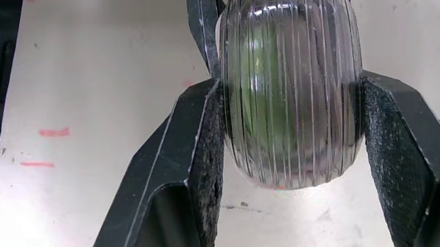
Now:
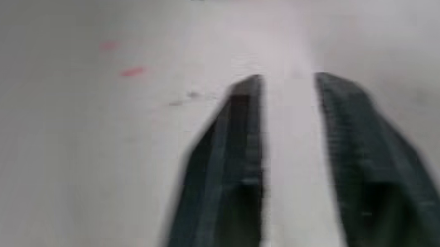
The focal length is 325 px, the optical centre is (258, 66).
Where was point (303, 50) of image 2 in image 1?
[342, 192]
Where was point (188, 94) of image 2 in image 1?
[243, 198]
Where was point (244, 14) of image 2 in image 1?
hidden
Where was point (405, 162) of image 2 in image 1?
on the gripper
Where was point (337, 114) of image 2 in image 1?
on the gripper
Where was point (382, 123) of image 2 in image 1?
on the gripper
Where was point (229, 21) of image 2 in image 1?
hidden
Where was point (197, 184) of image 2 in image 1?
on the gripper
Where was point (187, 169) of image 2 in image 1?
on the gripper
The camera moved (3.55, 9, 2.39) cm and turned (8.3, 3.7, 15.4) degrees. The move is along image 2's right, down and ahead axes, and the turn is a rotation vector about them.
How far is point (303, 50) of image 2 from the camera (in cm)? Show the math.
Match in image 1: (342, 192)
Lens distortion: small
Corrected for the turn = (342, 192) rotated by (-8.3, -3.7, -15.4) degrees = (363, 220)
Disparity in y = 220 - 50 = 170 px
Pixels from centre = 220 - 66 = 154 px
Depth = (focal length * move down - pixels from centre * move ahead) / disparity = (325 * 9 - 154 * 2.39) / 170 = (2925 - 368.06) / 170 = 2556.94 / 170 = 15.0 cm
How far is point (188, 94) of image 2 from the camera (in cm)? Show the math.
Match in image 1: (243, 198)
Lens distortion: small
Corrected for the turn = (243, 198) rotated by (-8.3, -3.7, -15.4) degrees = (265, 259)
Disparity in y = 259 - 94 = 165 px
Pixels from centre = 259 - 66 = 193 px
Depth = (focal length * move down - pixels from centre * move ahead) / disparity = (325 * 9 - 193 * 2.39) / 165 = (2925 - 461.27) / 165 = 2463.73 / 165 = 14.9 cm
